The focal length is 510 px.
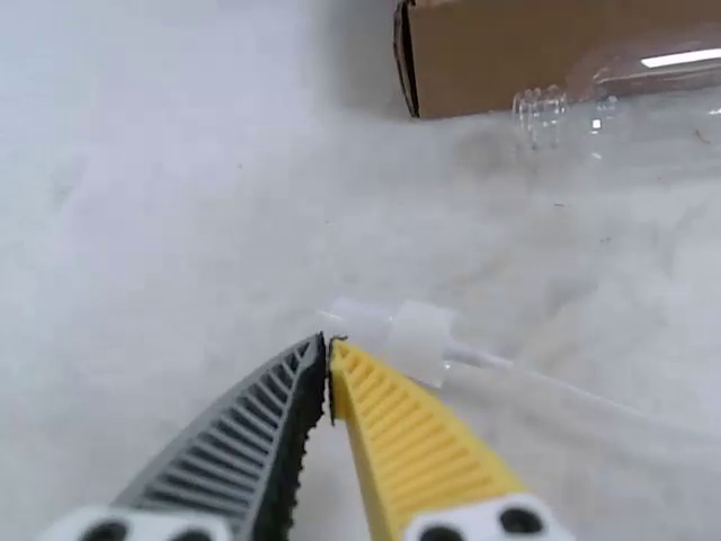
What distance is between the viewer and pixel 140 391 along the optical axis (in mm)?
171

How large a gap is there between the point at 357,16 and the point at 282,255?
0.125 meters

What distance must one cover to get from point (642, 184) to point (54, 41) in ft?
0.948

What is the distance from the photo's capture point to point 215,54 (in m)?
0.240

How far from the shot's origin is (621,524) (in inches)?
5.20

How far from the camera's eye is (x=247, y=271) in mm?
185

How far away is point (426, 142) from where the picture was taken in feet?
0.644

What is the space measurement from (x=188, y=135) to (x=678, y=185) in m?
0.190

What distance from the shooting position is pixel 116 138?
0.744 ft

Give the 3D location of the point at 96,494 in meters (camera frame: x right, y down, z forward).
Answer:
(-0.083, 0.069, 0.159)

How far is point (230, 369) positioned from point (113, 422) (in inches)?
1.65

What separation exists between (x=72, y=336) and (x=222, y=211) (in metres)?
0.070

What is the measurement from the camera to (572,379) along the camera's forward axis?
0.150 metres

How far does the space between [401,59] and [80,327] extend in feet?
0.494

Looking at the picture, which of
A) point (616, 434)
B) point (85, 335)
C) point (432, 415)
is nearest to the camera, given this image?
point (432, 415)

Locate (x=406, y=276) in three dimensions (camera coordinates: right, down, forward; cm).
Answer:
(1.5, 0.1, 17.3)

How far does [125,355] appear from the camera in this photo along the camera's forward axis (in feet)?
0.585

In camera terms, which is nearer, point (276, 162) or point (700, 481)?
point (700, 481)

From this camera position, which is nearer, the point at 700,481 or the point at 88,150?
the point at 700,481

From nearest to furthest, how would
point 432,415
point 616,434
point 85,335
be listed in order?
point 432,415, point 616,434, point 85,335

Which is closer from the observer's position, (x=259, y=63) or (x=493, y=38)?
(x=493, y=38)

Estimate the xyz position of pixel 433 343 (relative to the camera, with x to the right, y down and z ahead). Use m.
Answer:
(0.022, 0.022, 0.156)

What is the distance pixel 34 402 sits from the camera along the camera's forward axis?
0.176 meters
